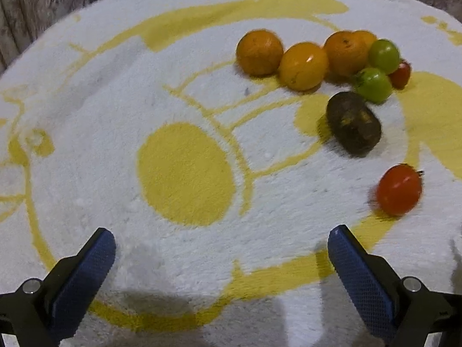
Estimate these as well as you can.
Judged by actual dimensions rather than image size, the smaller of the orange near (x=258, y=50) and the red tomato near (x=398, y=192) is the red tomato.
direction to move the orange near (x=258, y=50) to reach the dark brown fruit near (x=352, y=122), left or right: right
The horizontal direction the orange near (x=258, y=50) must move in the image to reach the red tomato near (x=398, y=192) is right.
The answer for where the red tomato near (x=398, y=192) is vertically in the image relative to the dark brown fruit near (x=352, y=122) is down.
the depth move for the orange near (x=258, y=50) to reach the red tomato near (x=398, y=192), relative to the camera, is closer
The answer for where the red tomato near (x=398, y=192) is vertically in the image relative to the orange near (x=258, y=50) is down.
